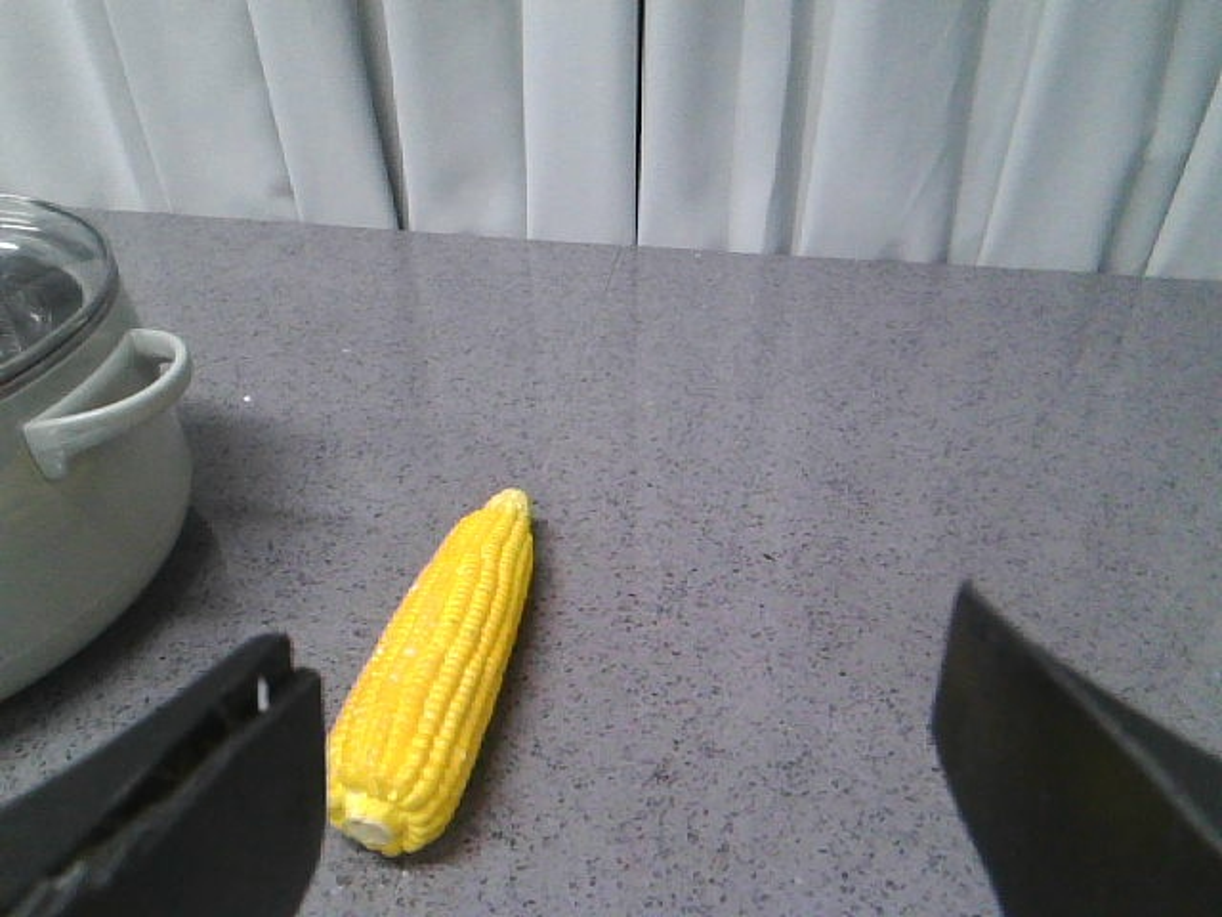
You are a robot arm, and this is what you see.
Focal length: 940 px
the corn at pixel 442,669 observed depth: 342 mm
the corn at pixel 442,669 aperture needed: 50 mm
